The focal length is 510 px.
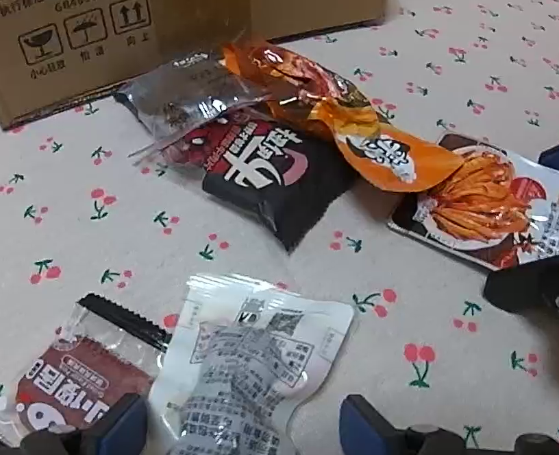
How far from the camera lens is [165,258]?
0.199 meters

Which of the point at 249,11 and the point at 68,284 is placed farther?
the point at 249,11

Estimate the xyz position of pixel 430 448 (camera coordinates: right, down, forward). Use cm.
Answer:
(2.9, 4.1, 8.8)

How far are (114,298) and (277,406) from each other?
0.077 meters

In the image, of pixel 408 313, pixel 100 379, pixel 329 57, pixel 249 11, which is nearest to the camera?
pixel 100 379

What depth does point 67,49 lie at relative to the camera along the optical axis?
0.772 feet

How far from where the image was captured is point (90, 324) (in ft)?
0.586

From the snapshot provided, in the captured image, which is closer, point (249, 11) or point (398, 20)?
point (249, 11)

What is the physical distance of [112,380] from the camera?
164 mm

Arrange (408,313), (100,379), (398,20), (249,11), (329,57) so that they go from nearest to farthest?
(100,379) < (408,313) < (249,11) < (329,57) < (398,20)

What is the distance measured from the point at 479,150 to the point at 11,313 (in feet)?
0.732

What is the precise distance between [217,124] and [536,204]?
0.482 feet

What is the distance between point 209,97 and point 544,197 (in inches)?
6.14

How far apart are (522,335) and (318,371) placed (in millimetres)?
83

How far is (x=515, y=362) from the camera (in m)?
0.172

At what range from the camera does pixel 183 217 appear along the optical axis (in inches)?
8.37

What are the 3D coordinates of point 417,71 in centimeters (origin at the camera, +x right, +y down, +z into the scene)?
(8.2, -9.4, 28.7)

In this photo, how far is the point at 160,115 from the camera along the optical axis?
0.713 ft

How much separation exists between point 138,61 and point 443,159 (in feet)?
0.545

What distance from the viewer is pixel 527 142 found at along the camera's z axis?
0.251 metres

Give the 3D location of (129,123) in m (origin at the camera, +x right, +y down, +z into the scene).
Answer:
(-0.076, -0.055, 0.253)

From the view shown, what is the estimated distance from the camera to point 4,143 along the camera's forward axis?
247 millimetres

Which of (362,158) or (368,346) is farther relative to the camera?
(362,158)
